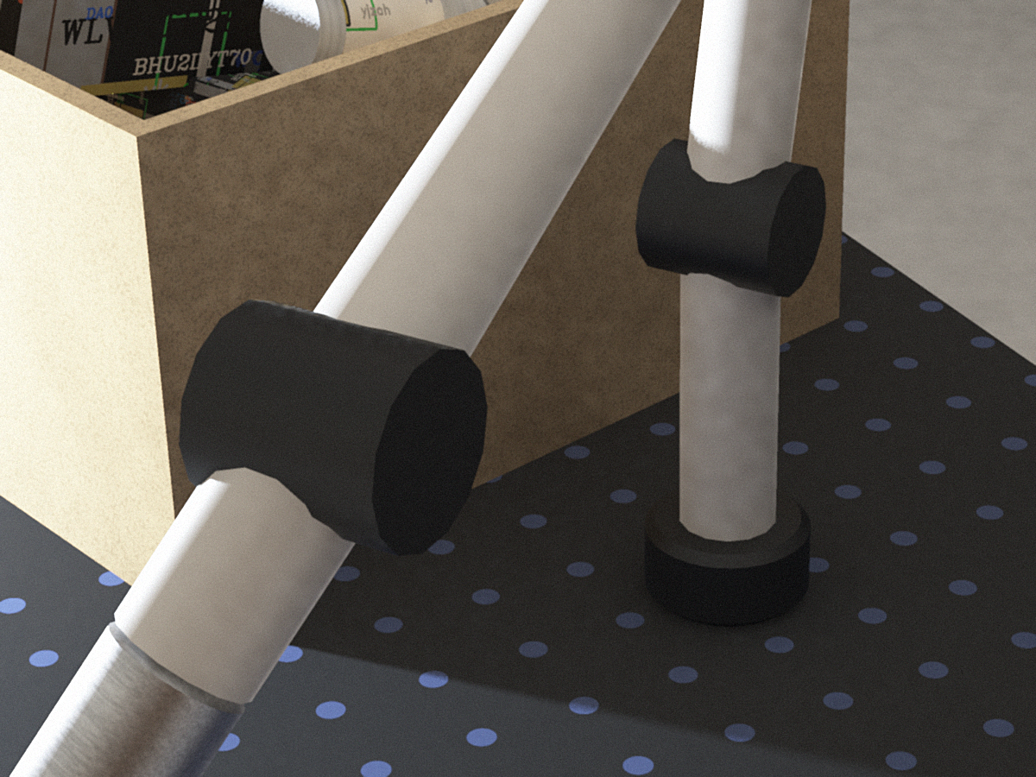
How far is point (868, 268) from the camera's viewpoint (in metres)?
1.414

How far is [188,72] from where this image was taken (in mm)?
1362

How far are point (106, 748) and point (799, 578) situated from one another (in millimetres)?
509

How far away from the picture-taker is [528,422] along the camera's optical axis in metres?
1.238

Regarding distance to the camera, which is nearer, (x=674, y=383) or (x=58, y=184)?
(x=58, y=184)

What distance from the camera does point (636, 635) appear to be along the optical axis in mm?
1120

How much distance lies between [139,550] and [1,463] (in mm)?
110

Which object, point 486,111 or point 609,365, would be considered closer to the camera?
point 486,111

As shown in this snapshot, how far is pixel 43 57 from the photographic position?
129.8cm

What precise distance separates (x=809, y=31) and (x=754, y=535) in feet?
0.912

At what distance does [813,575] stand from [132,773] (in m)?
0.538

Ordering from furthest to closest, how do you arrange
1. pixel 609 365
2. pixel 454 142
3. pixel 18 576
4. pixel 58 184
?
pixel 609 365 → pixel 18 576 → pixel 58 184 → pixel 454 142

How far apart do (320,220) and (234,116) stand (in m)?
0.069

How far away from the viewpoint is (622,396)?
4.183 feet

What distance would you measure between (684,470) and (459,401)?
0.452 metres

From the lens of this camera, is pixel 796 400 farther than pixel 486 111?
Yes

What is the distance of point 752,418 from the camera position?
3.579 ft

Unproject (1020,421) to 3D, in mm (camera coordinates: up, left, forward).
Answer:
(-15, -234, 1268)

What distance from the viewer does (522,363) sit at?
1221 mm

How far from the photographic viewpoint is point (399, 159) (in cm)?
112.7

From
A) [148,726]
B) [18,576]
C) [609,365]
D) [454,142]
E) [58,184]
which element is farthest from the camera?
[609,365]

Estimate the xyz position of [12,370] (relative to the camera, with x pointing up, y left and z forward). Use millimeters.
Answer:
(8, 219, 1181)

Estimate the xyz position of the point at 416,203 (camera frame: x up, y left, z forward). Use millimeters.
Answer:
(49, 27, 720)
